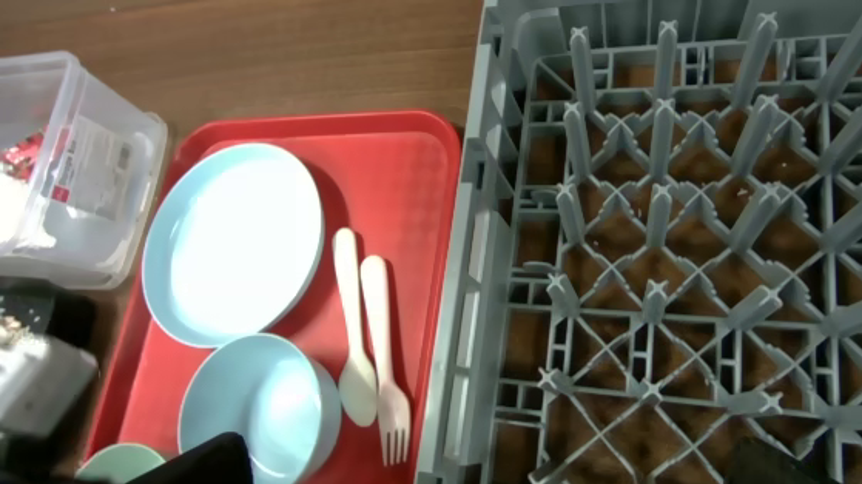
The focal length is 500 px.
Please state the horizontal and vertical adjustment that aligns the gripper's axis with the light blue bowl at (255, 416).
It's 7.3 inches left and 7.6 inches down.
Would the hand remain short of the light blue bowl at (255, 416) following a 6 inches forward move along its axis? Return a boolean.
true
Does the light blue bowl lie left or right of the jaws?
Easy: left.
